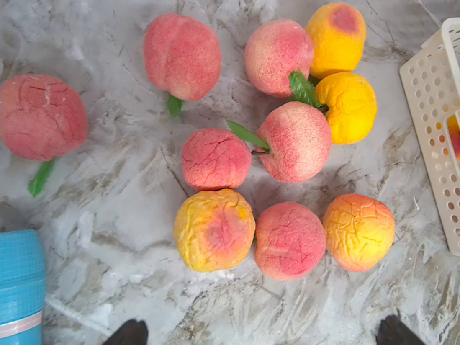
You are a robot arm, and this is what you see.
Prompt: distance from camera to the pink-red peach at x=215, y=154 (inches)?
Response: 9.4 inches

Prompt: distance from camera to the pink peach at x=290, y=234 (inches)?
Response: 9.4 inches

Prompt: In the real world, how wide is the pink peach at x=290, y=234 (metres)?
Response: 0.060 metres

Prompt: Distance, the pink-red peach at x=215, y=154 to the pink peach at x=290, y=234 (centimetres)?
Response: 9.0 centimetres

